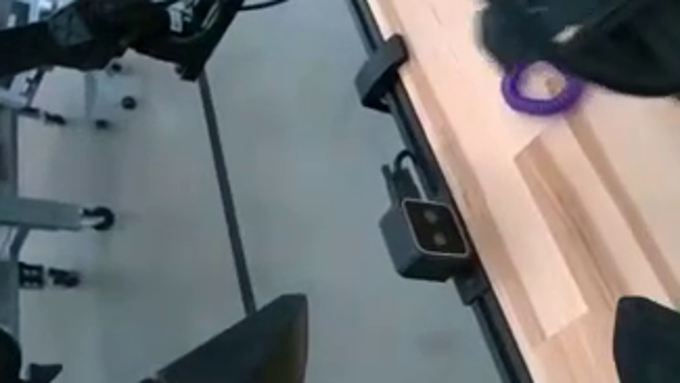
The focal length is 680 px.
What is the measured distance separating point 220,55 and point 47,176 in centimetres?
192.5

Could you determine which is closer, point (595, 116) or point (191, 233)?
point (595, 116)

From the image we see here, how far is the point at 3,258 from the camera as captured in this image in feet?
11.464

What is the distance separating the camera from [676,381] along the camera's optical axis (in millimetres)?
81

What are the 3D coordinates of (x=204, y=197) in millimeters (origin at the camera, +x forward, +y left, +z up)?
(2758, 534, -27)

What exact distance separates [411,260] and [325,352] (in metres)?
1.604

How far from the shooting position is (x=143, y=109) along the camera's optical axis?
342.9cm

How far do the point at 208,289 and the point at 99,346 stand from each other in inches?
42.93

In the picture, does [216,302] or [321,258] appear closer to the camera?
[321,258]

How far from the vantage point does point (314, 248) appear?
6.873 ft

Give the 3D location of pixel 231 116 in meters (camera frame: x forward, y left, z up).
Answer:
(2.672, 0.413, 0.289)

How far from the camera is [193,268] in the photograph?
8.938 ft

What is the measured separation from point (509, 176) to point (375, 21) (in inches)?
8.24

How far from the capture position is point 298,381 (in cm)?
9.8

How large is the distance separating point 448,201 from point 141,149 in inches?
121.65

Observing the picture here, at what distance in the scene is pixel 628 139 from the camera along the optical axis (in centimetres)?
36.2

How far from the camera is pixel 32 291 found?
13.979ft

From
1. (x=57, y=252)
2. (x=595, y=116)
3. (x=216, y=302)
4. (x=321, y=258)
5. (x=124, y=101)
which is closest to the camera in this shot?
(x=595, y=116)

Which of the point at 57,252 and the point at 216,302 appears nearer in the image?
the point at 216,302

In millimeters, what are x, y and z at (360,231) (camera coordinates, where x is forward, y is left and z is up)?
(1926, -63, -114)

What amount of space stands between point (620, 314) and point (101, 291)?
11.864 ft

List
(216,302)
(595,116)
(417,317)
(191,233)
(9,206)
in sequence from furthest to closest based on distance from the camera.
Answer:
(9,206) → (191,233) → (216,302) → (417,317) → (595,116)

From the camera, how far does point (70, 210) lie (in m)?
3.397
